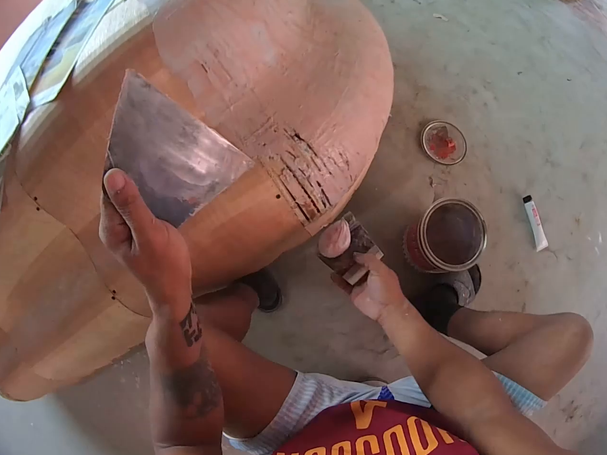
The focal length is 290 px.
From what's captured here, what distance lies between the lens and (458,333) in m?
0.543

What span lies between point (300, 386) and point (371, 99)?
49.2 cm

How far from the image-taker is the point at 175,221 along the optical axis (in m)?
0.241

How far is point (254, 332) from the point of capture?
0.759 metres

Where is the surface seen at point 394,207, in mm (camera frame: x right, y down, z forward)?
(253, -56, 792)

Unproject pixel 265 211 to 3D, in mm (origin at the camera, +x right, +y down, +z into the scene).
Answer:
(-60, -25, 460)

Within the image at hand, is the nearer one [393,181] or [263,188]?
[263,188]

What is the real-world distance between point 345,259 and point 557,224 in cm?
77.3

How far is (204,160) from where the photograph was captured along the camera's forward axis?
241 mm

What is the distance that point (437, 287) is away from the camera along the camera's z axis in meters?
0.713

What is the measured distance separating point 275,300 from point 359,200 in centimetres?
35.3

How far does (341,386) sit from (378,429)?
16.3 centimetres

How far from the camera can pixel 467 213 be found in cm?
62.7

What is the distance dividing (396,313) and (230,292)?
0.353m

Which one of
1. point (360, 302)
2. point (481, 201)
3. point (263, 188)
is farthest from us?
point (481, 201)

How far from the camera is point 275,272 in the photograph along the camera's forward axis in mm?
776

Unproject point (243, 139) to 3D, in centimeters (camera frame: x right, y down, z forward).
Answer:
(-9.1, -13.2, 42.2)

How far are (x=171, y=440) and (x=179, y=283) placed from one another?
0.203m

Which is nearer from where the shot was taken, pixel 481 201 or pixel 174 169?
pixel 174 169

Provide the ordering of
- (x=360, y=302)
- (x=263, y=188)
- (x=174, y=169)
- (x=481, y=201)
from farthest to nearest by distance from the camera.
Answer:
1. (x=481, y=201)
2. (x=360, y=302)
3. (x=263, y=188)
4. (x=174, y=169)

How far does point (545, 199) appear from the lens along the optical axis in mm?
709

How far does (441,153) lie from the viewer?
2.561 feet
